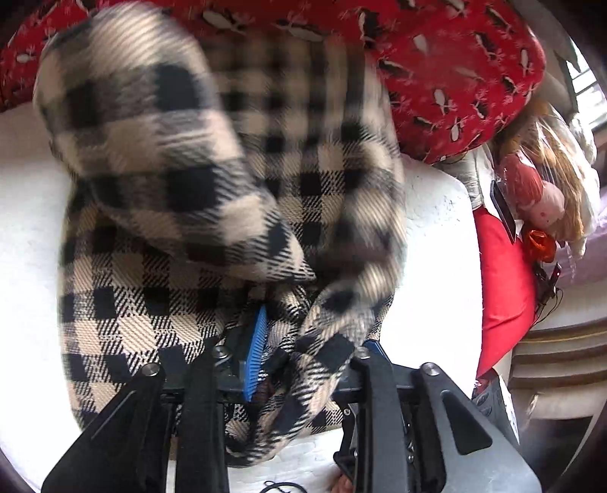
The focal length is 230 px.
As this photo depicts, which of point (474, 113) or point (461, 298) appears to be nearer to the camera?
point (474, 113)

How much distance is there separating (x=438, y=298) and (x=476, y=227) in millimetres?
250

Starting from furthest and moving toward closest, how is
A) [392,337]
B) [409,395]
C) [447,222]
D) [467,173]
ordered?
[467,173]
[447,222]
[392,337]
[409,395]

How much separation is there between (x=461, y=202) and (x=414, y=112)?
191 mm

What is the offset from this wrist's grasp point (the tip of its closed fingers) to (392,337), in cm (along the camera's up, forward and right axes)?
(-5.2, 7.9, 9.8)

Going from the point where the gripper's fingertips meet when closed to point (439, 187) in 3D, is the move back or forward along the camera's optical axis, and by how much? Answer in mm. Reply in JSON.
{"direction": "forward", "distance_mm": 173}

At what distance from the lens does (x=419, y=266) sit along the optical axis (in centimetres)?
24.2

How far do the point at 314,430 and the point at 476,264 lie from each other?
341 mm

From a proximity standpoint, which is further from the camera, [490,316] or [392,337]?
[490,316]

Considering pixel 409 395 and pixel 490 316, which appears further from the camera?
pixel 490 316

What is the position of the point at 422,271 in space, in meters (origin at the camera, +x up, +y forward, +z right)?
(-0.023, 0.242, 0.147)

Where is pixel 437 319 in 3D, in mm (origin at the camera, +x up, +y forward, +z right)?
(-83, 238, 172)

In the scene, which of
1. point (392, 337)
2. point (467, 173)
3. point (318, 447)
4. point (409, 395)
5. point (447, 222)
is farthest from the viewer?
point (467, 173)

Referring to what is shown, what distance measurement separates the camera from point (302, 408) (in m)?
0.072

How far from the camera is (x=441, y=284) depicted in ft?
0.825

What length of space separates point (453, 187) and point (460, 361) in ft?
0.915

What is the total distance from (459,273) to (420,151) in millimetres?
187

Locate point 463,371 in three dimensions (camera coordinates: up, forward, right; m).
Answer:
(-0.181, 0.248, 0.251)

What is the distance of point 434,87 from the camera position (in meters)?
0.177

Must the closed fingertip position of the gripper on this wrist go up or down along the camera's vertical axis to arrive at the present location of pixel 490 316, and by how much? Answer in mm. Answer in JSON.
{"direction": "down", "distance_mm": 94}

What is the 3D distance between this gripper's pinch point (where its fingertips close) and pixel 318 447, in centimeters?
15.0

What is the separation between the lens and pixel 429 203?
281mm

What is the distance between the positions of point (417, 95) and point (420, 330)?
26.8 centimetres

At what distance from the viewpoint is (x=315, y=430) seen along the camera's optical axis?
157 mm

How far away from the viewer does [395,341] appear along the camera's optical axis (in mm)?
210

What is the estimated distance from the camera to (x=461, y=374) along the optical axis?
0.807 ft

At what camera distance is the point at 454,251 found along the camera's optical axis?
27.6cm
